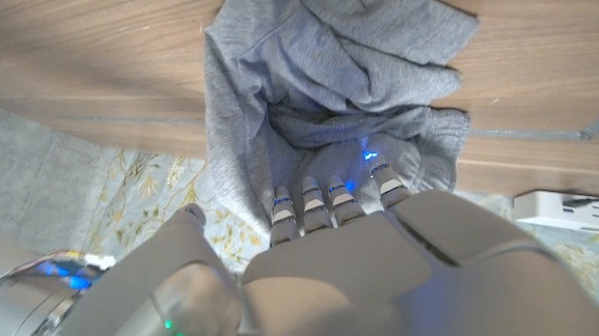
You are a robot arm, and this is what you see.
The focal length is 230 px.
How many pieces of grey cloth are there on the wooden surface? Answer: Just one
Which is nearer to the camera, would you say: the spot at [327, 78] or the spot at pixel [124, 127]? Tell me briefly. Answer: Closer: the spot at [327, 78]
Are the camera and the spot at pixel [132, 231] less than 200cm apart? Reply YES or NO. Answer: YES
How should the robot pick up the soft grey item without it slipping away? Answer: Pinch a thick fold of the cloth firmly between the fingers and lift slowly so it doesn't slide off the edge.
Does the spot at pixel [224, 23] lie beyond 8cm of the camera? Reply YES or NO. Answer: YES
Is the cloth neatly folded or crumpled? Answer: Crumpled
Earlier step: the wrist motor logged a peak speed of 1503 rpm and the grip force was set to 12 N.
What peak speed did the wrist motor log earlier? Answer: 1503 rpm
